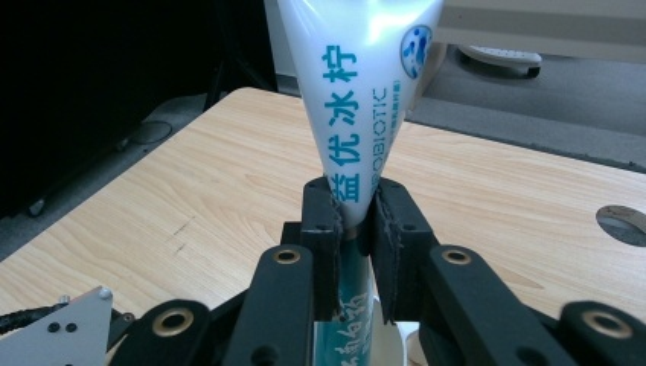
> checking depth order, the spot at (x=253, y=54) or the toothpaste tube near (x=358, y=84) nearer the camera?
the toothpaste tube near (x=358, y=84)
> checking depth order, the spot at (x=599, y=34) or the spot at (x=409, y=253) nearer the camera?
the spot at (x=409, y=253)
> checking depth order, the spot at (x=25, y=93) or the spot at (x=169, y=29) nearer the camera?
the spot at (x=25, y=93)
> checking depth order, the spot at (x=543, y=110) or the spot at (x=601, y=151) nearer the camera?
the spot at (x=601, y=151)
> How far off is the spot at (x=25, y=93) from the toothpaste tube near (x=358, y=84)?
roughly 1397 mm
